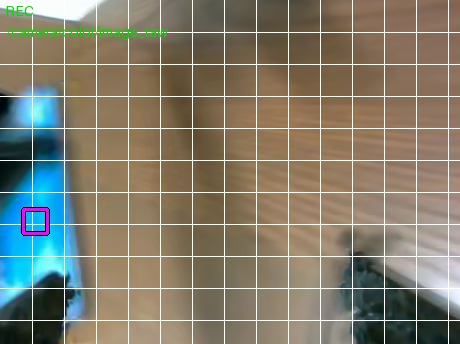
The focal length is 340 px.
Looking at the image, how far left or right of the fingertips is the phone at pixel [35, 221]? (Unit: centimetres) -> 10.6 left
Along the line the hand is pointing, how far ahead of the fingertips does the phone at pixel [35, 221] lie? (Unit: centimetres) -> 11.5
